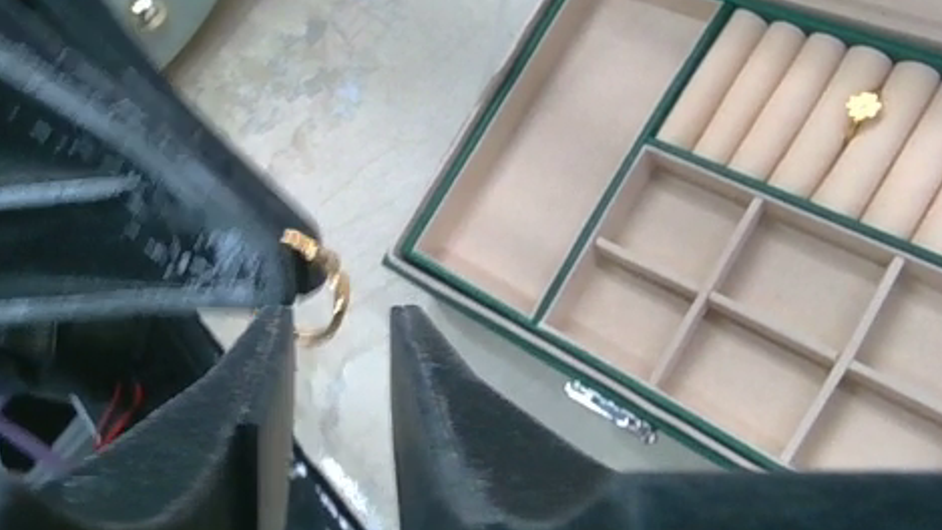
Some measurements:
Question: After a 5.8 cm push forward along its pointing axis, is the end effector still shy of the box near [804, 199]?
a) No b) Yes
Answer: b) Yes

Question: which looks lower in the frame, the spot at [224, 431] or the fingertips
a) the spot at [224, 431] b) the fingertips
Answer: a) the spot at [224, 431]

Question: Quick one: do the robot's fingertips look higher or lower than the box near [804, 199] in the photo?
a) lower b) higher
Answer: a) lower

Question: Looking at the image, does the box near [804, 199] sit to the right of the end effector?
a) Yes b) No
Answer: a) Yes

